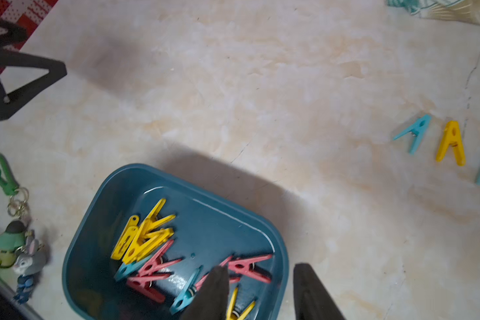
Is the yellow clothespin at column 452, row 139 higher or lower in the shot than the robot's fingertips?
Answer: higher
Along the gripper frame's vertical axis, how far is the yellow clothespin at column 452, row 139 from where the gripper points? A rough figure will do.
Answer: down by 22 mm
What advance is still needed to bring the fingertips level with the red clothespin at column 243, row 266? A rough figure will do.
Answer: about 132 mm
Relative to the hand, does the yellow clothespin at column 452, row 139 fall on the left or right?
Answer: right
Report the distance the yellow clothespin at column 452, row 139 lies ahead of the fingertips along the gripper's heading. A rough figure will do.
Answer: about 208 mm
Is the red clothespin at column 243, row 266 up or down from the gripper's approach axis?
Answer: down
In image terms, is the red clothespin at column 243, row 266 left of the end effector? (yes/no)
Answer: yes
